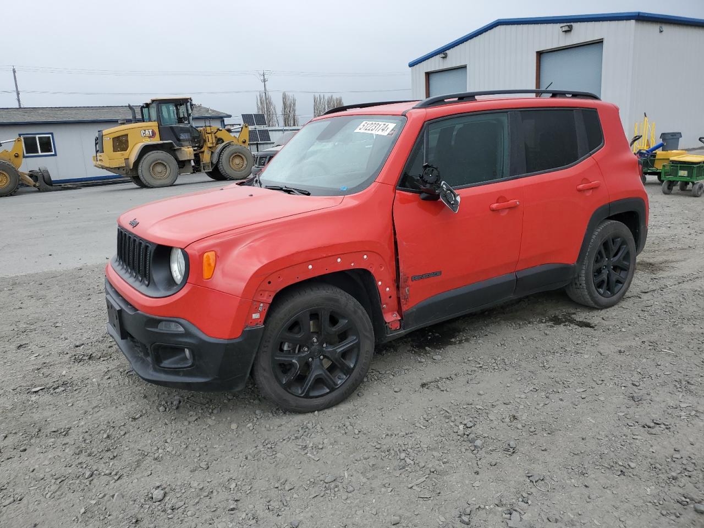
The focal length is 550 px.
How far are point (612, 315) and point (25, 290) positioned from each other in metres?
5.97

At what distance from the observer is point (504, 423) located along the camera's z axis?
3082 millimetres

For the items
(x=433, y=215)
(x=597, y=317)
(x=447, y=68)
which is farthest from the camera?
(x=447, y=68)

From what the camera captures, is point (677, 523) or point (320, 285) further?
point (320, 285)

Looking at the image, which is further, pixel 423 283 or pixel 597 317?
pixel 597 317

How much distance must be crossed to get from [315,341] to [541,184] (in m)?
2.09

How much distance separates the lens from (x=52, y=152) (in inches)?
1091

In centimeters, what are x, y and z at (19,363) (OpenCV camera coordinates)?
(-249, 74, 409)

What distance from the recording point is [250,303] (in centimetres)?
287

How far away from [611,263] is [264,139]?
1074 inches

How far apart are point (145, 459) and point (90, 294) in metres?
3.38

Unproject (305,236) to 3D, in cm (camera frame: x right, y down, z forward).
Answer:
(-26, -15, 305)

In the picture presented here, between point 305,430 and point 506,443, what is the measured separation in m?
1.10

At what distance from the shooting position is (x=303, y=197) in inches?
136

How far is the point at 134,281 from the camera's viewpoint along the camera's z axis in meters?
3.28

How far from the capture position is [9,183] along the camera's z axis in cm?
2053

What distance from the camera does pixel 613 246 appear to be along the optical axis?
4660mm

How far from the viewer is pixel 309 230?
307cm

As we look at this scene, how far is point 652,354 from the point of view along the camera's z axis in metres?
3.84

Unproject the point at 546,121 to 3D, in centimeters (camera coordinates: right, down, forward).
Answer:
(149, -109, 417)

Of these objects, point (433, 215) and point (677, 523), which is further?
point (433, 215)

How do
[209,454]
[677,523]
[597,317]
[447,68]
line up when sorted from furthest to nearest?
1. [447,68]
2. [597,317]
3. [209,454]
4. [677,523]

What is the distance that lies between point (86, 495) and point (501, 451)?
2068 mm
